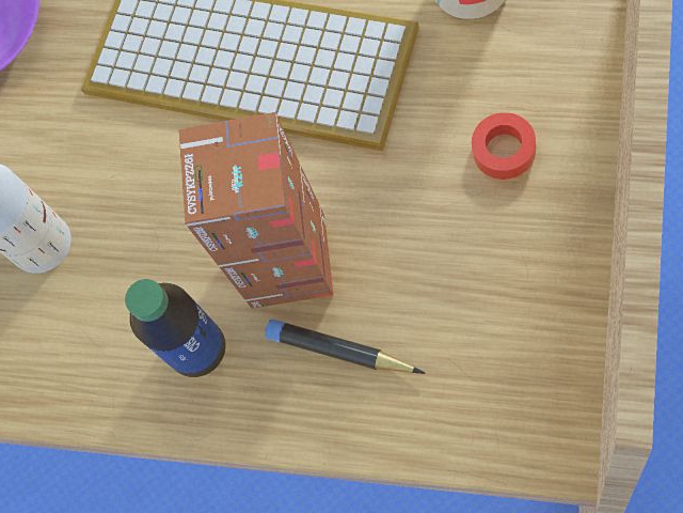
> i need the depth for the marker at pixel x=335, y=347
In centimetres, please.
97.5 cm
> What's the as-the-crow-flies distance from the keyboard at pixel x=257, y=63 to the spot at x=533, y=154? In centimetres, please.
27.2 cm
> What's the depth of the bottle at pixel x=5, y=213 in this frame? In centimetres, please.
95.9 cm
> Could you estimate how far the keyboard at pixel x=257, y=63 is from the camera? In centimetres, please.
108.4 cm
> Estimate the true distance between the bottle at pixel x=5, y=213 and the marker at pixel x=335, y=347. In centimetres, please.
29.4 cm
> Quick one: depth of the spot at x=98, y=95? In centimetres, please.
111.4 cm
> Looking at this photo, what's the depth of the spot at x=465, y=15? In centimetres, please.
107.0 cm
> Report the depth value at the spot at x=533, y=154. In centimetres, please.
100.8 cm
